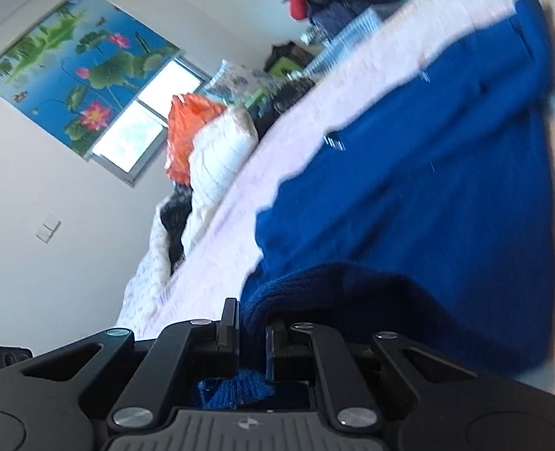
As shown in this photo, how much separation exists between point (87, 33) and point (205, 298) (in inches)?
111.59

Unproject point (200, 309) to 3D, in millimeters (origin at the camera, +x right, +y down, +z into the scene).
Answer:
(-136, 150, 657)

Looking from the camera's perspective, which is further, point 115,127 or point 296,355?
point 115,127

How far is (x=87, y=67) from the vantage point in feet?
8.062

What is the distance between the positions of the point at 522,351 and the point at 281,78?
2.853 meters

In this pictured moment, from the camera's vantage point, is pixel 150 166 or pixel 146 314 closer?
pixel 146 314

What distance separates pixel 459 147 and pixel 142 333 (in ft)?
3.159

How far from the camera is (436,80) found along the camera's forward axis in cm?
38.1

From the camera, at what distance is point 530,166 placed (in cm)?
20.6

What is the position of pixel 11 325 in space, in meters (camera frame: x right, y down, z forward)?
(-1.699, 0.668, 1.948)

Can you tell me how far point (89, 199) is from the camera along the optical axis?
234.0cm

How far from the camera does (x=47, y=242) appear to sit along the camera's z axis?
2.154 metres

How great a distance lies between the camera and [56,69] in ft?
7.654

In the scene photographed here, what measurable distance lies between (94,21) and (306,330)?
3.329 metres

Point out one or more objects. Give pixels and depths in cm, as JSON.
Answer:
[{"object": "orange bag", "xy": [190, 129], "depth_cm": 145.3}, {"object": "sweater", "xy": [430, 180], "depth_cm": 30.3}]

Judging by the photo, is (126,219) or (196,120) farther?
(126,219)

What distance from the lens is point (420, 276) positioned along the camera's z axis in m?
0.253

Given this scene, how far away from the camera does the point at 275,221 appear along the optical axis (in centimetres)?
51.0
